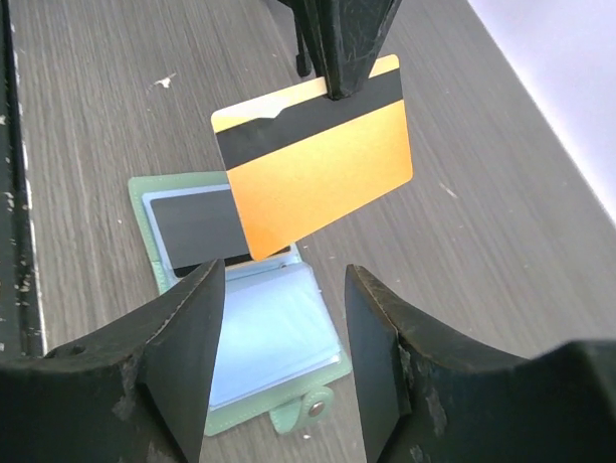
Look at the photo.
(1) Check whether the orange card sits less than 83 mm away from the jaw tips.
1. No
2. Yes
Solution: 2
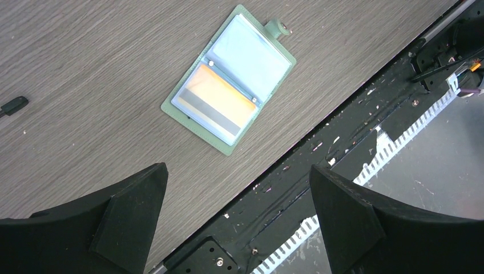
(2) Check whether the card holder at (221,94) sits less than 91 mm away from the jaw tips.
1. Yes
2. No
Solution: 2
